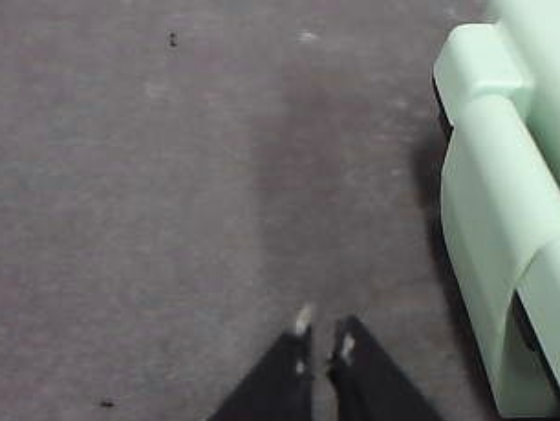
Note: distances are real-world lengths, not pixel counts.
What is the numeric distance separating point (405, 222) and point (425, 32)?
0.609 feet

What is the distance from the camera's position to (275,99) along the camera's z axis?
0.409 meters

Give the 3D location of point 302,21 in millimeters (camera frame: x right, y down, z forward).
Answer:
(13, -112, 484)

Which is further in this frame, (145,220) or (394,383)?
(145,220)

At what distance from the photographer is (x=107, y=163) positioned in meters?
0.359

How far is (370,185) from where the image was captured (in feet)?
1.162

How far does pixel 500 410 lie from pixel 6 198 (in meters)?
0.203

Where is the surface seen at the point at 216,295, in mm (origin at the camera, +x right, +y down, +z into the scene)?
(-22, 30, 298)

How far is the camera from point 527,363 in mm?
237

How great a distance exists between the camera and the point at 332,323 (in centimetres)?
28.9

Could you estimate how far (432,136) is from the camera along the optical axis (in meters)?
0.389

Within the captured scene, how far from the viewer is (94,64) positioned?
0.427m

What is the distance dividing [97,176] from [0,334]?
0.297ft

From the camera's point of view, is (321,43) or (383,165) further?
(321,43)

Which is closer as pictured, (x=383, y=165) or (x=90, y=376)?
(x=90, y=376)

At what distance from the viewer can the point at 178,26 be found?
0.468m

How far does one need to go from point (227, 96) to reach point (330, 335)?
6.51 inches

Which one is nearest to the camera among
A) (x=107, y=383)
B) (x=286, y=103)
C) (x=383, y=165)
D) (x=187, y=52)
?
(x=107, y=383)

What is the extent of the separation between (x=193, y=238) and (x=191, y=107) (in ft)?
0.323

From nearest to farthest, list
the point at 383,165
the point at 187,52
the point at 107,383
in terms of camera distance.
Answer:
the point at 107,383
the point at 383,165
the point at 187,52

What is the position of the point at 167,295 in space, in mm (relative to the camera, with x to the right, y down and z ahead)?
(-39, 30, 297)

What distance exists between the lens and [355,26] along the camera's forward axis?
48.0 centimetres

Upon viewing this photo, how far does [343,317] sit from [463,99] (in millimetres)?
86
